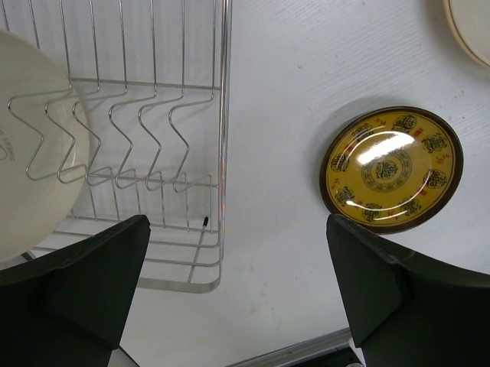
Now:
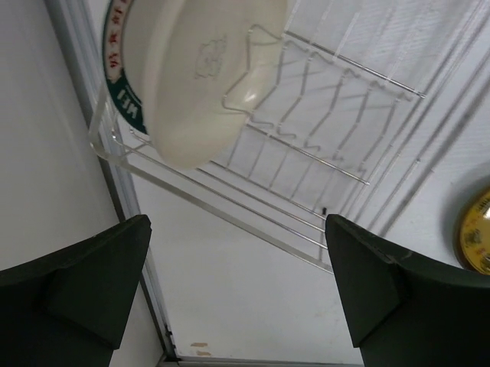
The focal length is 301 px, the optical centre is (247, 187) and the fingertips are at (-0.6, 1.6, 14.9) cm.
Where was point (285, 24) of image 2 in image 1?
[66, 73]
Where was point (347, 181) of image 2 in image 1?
[204, 188]
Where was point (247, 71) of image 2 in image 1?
[43, 137]
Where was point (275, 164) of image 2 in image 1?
[133, 199]
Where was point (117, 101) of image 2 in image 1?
out of view
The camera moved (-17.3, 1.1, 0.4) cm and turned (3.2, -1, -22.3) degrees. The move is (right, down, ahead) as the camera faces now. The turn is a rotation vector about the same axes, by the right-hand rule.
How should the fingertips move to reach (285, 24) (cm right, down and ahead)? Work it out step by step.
Same point in image 1: (66, 73)
Lens distortion: small
Corrected for the turn = (66, 73) rotated by (-3.2, 1, 22.3) degrees = (129, 36)
Parallax in x = 129 - 285 = -156 px
Pixels from centre = 129 - 247 = -118 px
Depth = (focal length · move right - pixels from centre · move ahead) / parallax = (301 · (-17.3) - (-118) · 0.4) / (-156) = (-5207.3 - (-47.2)) / (-156) = -5160.1 / (-156) = 33.1 cm
Right of the camera ≈ 4.3 cm
Down from the camera ≈ -18.2 cm
Offset = (right, down, depth) - fingertips = (4.3, -18.2, 33.1) - (-0.6, 1.6, 14.9) = (4.9, -19.8, 18.2) cm
Is that point where the fingertips would close? no
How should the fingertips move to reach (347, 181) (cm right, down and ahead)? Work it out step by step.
Same point in image 1: (204, 188)
Lens distortion: small
Corrected for the turn = (204, 188) rotated by (-3.2, 1, 22.3) degrees = (209, 189)
Parallax in x = 209 - 347 = -138 px
Pixels from centre = 209 - 247 = -38 px
Depth = (focal length · move right - pixels from centre · move ahead) / parallax = (301 · (-17.3) - (-38) · 0.4) / (-138) = (-5207.3 - (-15.2)) / (-138) = -5192.1 / (-138) = 37.6 cm
Right of the camera ≈ 12.7 cm
Down from the camera ≈ -0.8 cm
Offset = (right, down, depth) - fingertips = (12.7, -0.8, 37.6) - (-0.6, 1.6, 14.9) = (13.3, -2.4, 22.7) cm
Is that point where the fingertips would close? no
